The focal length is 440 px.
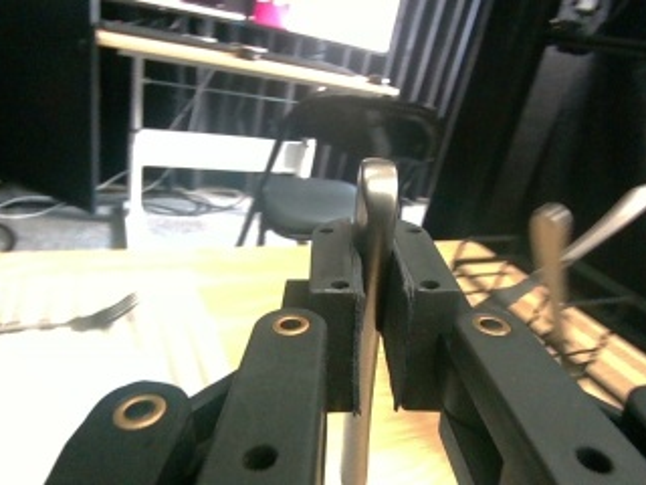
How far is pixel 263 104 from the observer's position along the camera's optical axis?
205.1 centimetres

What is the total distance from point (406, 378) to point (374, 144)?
3.376 feet

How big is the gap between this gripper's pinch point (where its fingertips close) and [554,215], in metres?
0.14

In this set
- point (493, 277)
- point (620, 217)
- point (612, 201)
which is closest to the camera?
point (620, 217)

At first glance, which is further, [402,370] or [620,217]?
[620,217]

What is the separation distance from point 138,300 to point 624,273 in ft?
4.47

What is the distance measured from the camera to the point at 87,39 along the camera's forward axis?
1371 millimetres

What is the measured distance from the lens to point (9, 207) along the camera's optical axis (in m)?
1.80

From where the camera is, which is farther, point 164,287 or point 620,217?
point 164,287

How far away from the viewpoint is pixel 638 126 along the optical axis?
1.25m

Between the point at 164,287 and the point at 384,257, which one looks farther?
the point at 164,287

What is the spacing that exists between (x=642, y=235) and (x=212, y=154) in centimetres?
163.2

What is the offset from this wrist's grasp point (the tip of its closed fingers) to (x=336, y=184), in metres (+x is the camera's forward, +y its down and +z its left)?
(1.338, -0.198, -0.033)

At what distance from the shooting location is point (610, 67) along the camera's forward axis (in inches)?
51.64

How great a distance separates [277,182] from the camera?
135.1cm

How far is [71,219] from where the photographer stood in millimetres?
1804

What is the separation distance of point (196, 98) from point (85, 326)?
67.44 inches

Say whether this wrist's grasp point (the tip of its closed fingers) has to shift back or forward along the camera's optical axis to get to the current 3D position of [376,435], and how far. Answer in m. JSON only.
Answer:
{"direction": "forward", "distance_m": 0.230}

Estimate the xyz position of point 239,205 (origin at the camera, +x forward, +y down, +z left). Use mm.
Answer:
(2275, -193, 434)

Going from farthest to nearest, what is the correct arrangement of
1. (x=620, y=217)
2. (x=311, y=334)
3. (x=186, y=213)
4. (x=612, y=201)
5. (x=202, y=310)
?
(x=186, y=213)
(x=612, y=201)
(x=202, y=310)
(x=620, y=217)
(x=311, y=334)

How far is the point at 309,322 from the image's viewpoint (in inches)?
2.88

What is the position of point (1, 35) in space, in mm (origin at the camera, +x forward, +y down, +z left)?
(1550, -736, 1144)

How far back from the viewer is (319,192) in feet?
4.42

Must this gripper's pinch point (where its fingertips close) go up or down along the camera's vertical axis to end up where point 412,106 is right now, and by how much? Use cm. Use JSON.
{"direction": "up", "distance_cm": 32.6}

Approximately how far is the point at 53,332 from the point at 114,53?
1.51 m

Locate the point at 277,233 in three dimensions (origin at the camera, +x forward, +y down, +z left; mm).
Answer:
(1138, -24, 118)

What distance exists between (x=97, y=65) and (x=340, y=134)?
946 millimetres
